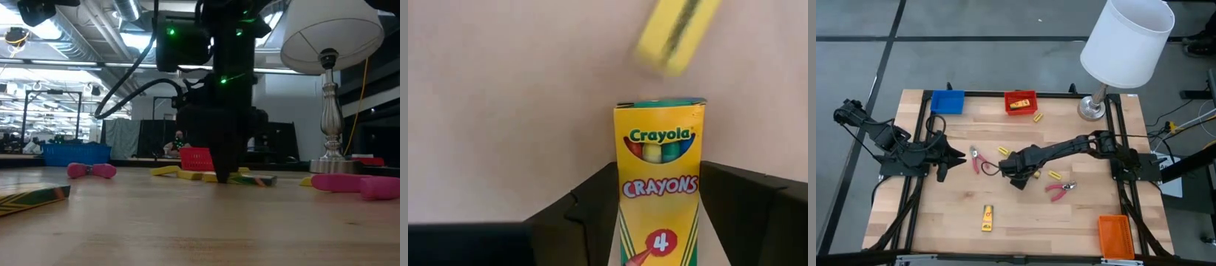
* **end effector tip to the yellow Crayola crayon box at <658, 148> distance:** 2 centimetres
